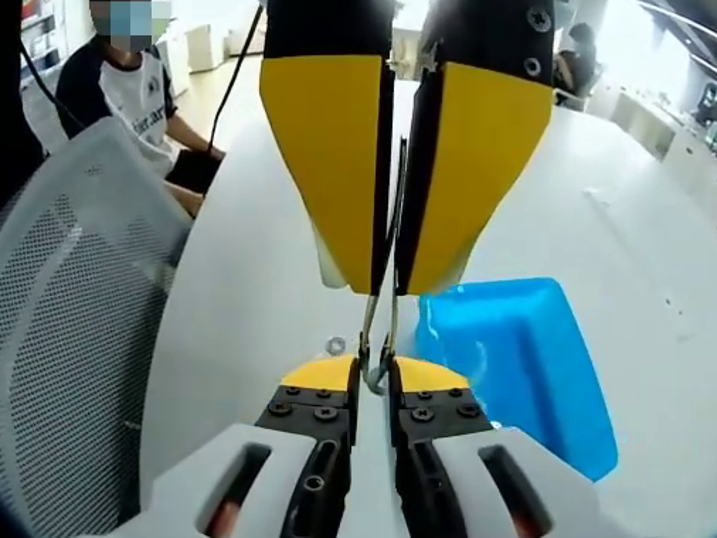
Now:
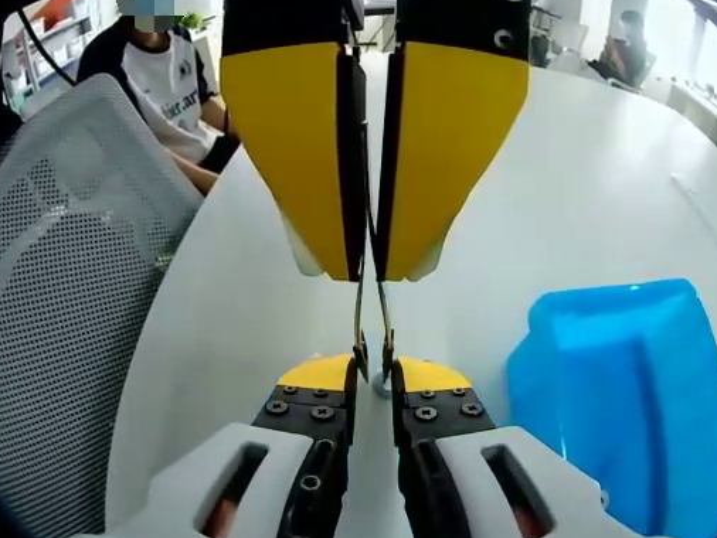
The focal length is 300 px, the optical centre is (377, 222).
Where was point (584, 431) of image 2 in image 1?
[477, 384]
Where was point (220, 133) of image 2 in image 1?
[183, 147]
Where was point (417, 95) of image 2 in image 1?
moved
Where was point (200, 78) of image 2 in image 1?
[166, 94]
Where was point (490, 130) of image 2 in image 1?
moved
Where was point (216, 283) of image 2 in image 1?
[212, 287]
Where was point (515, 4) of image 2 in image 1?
on the gripper
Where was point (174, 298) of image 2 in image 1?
[180, 299]
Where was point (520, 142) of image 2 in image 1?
hidden
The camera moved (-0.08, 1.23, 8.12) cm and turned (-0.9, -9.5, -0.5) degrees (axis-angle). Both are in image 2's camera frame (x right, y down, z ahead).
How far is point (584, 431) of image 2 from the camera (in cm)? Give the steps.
In image 1: (477, 384)
Lens distortion: too large to triangulate
Estimated depth ~ 9.5 cm
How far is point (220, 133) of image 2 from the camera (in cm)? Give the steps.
In image 1: (183, 147)
Lens distortion: too large to triangulate
Estimated depth ~ 77.0 cm
